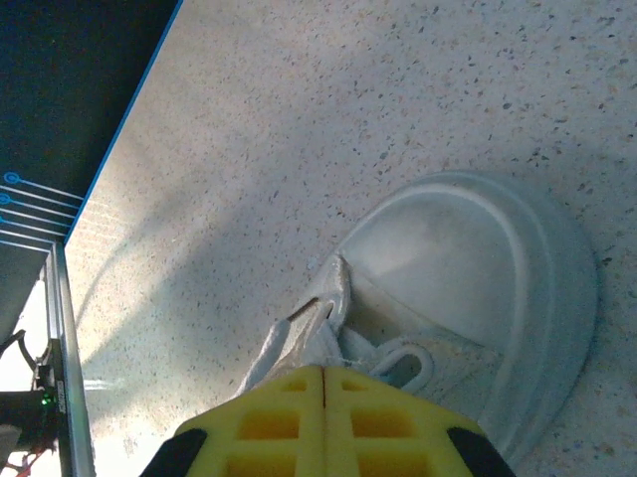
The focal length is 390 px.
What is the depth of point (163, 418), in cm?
28.8
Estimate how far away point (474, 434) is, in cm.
6.1
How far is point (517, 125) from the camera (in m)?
0.162
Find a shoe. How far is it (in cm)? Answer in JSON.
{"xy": [456, 295], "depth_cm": 11.0}
